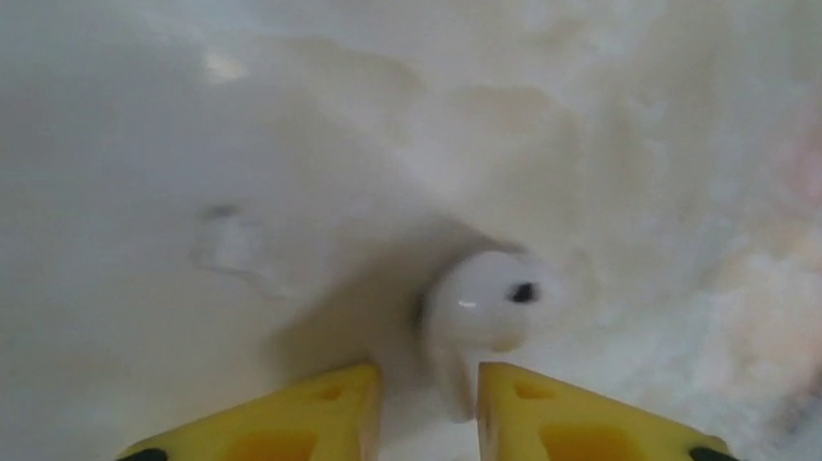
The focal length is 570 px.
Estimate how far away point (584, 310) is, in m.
0.119
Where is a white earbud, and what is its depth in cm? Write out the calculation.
Position in the image: (496, 298)
Endpoints: (434, 375), (530, 256)
Apparent span = √((530 − 434)² + (375 − 256)²) = 153 px
True span ≈ 2.6 cm
Distance from the camera = focal length × true span ÷ apparent span = 570 × 2.6 ÷ 153 = 9.7 cm
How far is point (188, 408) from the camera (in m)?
0.074
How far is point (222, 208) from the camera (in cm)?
6.5
